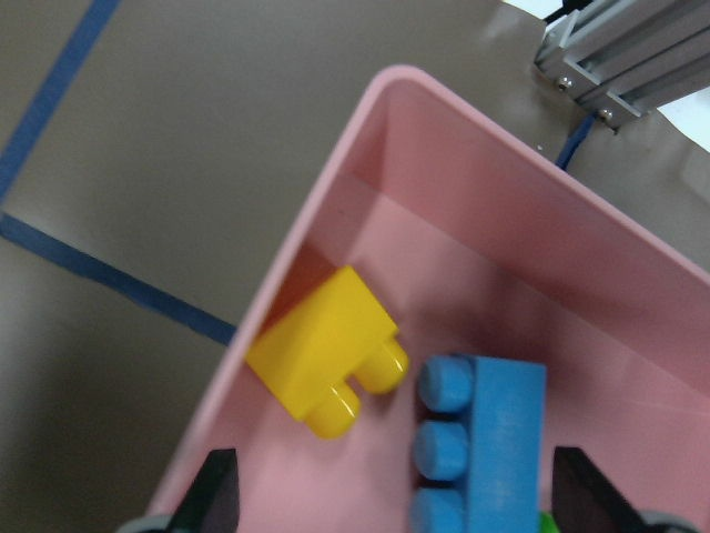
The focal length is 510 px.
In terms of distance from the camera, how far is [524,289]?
304 millimetres

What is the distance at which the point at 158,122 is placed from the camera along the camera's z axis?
0.932 feet

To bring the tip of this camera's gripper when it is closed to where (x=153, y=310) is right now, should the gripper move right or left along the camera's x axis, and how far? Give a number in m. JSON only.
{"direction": "left", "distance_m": 0.122}

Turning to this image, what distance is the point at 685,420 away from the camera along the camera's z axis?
0.310m

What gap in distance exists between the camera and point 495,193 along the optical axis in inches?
9.32

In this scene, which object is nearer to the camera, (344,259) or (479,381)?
(479,381)

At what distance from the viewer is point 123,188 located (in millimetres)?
280

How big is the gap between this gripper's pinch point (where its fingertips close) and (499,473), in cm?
11.3

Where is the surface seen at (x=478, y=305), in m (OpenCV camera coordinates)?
(0.070, 0.022, 0.298)

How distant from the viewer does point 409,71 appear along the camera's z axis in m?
0.192

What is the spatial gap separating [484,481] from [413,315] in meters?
0.092

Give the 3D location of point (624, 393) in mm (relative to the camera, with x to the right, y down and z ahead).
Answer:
(159, 75, 306)

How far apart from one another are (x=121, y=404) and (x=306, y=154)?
0.551ft

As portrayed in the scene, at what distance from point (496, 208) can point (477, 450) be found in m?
0.117

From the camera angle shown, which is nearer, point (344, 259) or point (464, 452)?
point (464, 452)

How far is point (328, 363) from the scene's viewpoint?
0.828 ft

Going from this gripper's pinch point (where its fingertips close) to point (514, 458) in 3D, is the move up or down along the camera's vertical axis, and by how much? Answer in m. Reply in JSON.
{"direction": "down", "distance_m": 0.035}

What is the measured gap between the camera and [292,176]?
29.4 centimetres

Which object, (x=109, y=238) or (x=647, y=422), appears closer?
(x=109, y=238)

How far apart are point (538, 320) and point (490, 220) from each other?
0.263 feet

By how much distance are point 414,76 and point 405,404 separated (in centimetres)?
17.5

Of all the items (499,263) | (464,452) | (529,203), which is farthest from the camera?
(499,263)

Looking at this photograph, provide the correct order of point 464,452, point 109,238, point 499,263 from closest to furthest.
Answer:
point 464,452
point 109,238
point 499,263

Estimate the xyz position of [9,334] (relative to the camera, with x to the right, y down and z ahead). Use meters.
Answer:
(-0.180, 0.034, 0.265)

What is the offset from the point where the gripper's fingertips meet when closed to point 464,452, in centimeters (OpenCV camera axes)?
(4.0, 3.3, 9.2)

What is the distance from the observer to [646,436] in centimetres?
30.5

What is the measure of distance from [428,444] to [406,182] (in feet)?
0.440
